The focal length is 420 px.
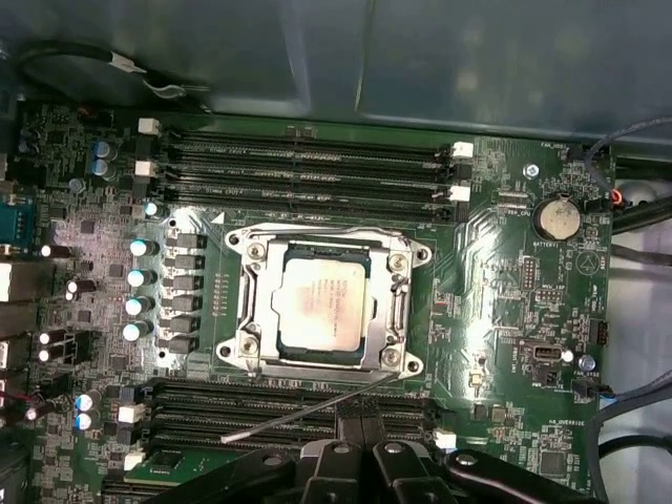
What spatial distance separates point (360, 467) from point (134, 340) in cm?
15.0

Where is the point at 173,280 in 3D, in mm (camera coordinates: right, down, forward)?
(-78, 12, 201)

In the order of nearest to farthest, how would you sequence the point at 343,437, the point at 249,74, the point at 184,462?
the point at 343,437 < the point at 249,74 < the point at 184,462

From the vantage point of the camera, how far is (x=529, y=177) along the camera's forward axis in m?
0.209

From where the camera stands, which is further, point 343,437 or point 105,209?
point 105,209

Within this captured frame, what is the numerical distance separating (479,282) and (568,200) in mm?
59

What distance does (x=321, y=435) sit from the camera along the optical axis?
20.4 cm

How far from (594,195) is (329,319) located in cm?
14.9

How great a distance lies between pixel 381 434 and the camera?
0.126 m

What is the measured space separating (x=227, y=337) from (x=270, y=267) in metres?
0.042

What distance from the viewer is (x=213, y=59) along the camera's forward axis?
16.1cm

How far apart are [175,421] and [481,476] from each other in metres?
0.156

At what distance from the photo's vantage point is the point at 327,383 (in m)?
0.206

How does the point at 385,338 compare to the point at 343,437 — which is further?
the point at 385,338

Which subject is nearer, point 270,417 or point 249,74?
point 249,74

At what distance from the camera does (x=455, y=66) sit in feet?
0.485

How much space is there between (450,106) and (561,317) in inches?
4.68

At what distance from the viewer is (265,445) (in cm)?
20.1

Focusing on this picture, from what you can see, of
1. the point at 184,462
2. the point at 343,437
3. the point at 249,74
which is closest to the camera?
the point at 343,437

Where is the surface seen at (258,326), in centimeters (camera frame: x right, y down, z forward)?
(-3.6, 3.4, 20.3)

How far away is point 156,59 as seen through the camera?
165mm

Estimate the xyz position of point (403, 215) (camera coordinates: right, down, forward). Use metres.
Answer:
(0.034, -0.020, 0.205)

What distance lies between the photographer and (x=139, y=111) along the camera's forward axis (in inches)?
8.24
